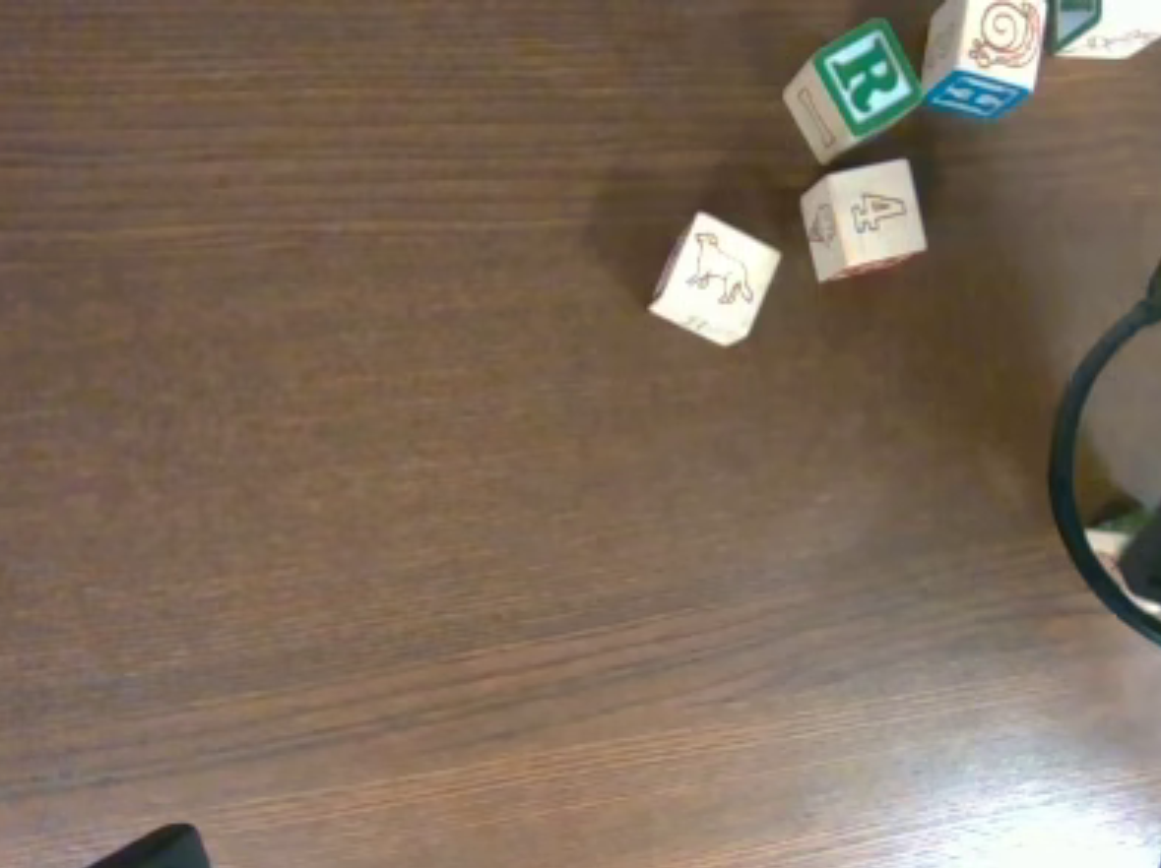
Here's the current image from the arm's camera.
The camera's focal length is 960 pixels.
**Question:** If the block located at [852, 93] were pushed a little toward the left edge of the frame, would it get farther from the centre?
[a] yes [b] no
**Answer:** b

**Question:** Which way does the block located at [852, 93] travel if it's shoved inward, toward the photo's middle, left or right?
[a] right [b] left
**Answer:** b

